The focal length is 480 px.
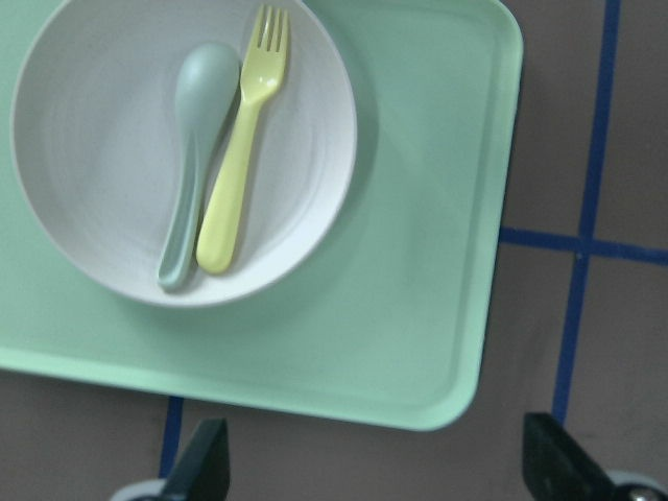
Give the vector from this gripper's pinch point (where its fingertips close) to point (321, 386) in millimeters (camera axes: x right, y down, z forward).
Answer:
(-21, 29, 152)

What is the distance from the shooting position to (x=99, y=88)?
299 mm

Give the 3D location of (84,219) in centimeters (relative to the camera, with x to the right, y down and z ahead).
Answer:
(-15.5, -2.0, 29.9)

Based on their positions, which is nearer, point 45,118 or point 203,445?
point 203,445

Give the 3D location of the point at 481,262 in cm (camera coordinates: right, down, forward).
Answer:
(9.2, 0.7, 30.4)

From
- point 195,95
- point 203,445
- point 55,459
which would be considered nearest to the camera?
point 203,445

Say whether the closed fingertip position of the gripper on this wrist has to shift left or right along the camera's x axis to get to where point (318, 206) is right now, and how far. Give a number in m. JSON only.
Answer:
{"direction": "left", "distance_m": 0.022}

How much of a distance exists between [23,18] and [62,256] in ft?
0.496

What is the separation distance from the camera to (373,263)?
0.310m

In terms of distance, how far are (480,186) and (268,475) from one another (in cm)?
23.0

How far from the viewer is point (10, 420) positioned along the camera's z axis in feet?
1.015

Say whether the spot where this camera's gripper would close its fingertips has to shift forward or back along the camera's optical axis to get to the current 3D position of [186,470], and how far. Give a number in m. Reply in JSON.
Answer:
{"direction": "back", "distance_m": 0.045}

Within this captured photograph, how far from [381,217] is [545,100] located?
0.128 meters

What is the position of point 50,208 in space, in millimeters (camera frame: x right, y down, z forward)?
(-170, -26, 288)

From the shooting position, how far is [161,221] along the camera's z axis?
0.306 metres

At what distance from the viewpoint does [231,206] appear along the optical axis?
29.7cm

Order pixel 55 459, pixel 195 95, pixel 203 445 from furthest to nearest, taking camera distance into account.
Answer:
1. pixel 55 459
2. pixel 195 95
3. pixel 203 445

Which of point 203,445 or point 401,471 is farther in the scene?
point 401,471

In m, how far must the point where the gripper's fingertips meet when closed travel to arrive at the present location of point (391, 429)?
0.166

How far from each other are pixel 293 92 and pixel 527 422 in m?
0.234

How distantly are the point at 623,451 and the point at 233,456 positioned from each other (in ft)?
0.838

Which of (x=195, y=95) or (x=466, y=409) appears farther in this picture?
(x=466, y=409)

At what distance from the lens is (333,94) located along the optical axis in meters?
0.289

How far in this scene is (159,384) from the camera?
0.303 meters

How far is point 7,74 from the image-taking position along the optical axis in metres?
0.302

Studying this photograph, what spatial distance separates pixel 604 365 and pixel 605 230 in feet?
0.290

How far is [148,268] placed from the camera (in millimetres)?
304
